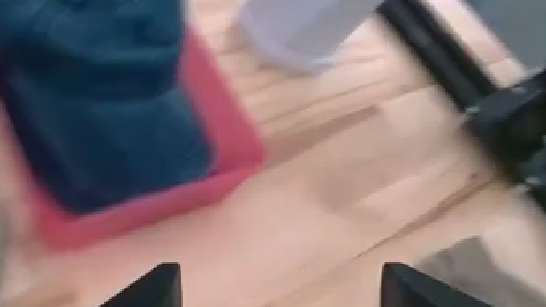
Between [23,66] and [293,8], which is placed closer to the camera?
[23,66]

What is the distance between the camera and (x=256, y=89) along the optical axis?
56.6 cm

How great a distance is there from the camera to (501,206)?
62.4cm

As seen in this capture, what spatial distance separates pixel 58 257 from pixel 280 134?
256 mm

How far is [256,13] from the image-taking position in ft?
1.871

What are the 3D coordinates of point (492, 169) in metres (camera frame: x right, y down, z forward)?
(0.267, 0.021, 0.655)

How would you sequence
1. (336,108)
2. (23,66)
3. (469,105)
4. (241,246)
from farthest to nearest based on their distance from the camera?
1. (469,105)
2. (336,108)
3. (241,246)
4. (23,66)

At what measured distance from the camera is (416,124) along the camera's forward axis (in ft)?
2.112

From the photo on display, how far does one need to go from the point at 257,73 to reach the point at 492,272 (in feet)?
1.024

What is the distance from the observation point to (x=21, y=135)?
0.397 m

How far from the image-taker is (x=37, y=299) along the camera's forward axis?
35.7 cm

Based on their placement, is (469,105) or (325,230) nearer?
(325,230)

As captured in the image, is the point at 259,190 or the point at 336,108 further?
the point at 336,108

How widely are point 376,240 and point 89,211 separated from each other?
27.7 centimetres

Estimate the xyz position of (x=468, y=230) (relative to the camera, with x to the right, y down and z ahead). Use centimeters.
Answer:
(21.2, 8.5, 57.9)

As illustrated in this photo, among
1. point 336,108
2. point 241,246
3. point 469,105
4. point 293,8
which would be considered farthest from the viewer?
point 469,105

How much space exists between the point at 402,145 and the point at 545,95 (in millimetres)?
163

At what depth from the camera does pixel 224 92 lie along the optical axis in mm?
459

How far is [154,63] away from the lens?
397mm

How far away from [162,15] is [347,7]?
0.630 ft

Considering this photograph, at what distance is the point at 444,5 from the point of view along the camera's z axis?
0.809m

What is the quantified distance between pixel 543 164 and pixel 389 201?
0.723 feet

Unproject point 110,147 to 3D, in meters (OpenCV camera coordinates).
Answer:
(-0.124, -0.005, 0.389)
